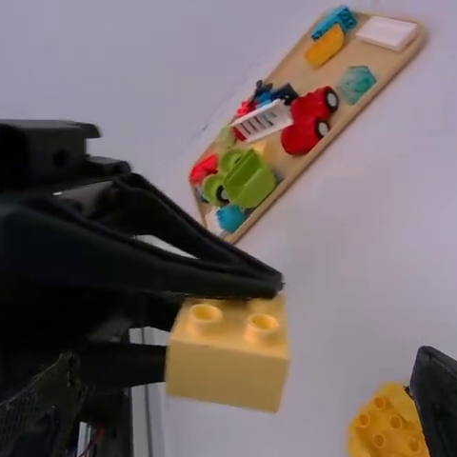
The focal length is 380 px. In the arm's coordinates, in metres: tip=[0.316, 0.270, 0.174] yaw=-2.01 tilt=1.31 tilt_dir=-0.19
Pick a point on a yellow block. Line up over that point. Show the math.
Yellow block: at (228, 366)
Where the gripper would land: (248, 371)
Gap right in the image: about -0.004 m
Gap up in the image: about 0.002 m
Image right, in the arm's axes = (cos(yaw), sin(yaw)) = (cos(-2.01), sin(-2.01)) = (-0.425, -0.905)
Image up, in the arm's axes = (-sin(yaw), cos(yaw)) = (0.905, -0.425)
Move = gap right * image right + gap up * image up = -0.004 * (-0.425, -0.905) + 0.002 * (0.905, -0.425) = (0.004, 0.003) m
Goal = tip + move = (0.316, 0.270) + (0.004, 0.003) = (0.320, 0.273) m
Length of the move = sqrt(0.004^2 + 0.003^2) = 0.005 m
Lined up to begin with (within 0.02 m)? 0.005 < 0.02, so yes
